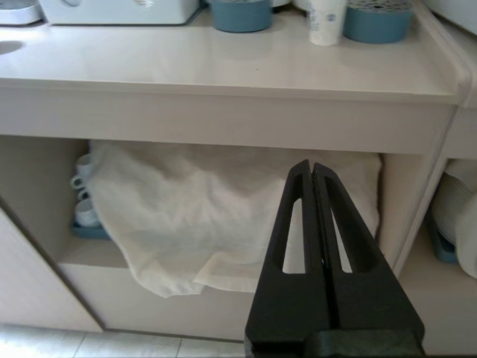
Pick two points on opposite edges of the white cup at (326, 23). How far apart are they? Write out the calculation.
Actual span ~ 5.6 cm
Edge pixels: (309, 23), (343, 23)
Span in pixels = 343 - 309 = 34 px
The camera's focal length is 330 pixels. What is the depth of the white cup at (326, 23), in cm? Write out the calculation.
Depth = focal length * actual span / span in pixels = 330 * 5.6 / 34 = 54.4 cm
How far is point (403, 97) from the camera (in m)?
0.443
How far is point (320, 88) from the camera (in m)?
0.447
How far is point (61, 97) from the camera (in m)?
0.489
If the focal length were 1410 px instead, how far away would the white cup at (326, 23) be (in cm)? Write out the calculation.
Depth = focal length * actual span / span in pixels = 1410 * 5.6 / 34 = 232.2 cm
